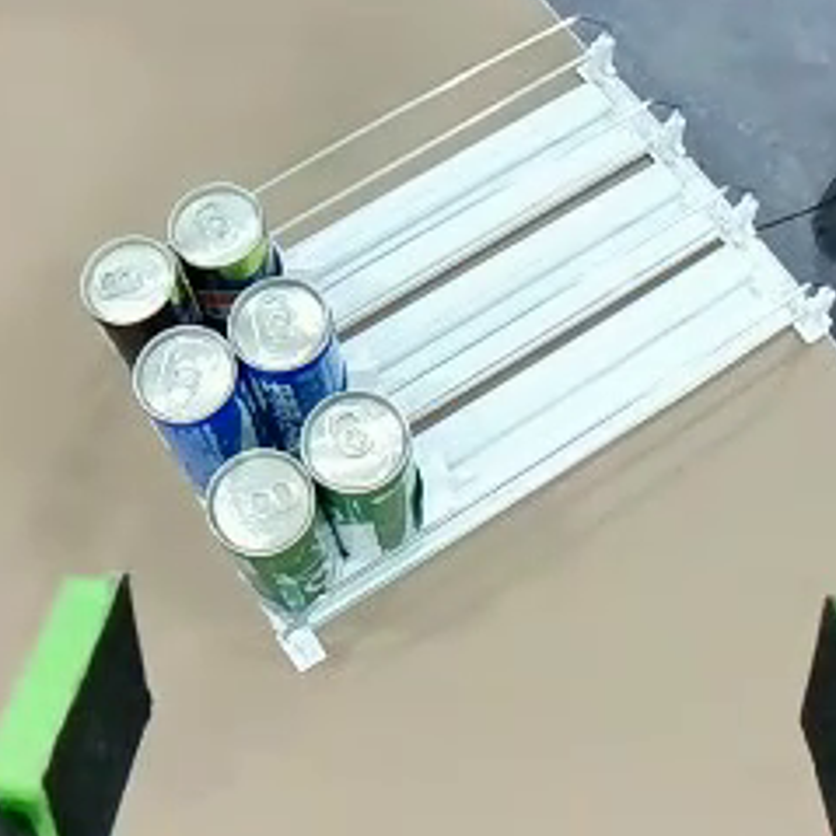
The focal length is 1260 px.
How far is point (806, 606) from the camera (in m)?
0.682
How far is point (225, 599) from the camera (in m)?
0.692
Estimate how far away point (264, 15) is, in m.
0.886
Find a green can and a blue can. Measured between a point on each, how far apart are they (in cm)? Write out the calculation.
Green can: at (355, 449), depth ≈ 58.7 cm
Blue can: at (285, 320), depth ≈ 61.7 cm
Difference across the image ≈ 7.0 cm
Depth difference = 61.7 - 58.7 = 3.0 cm
Total distance = √(difference across the image² + depth difference²) = √(7.0² + 3.0²) = 7.6 cm
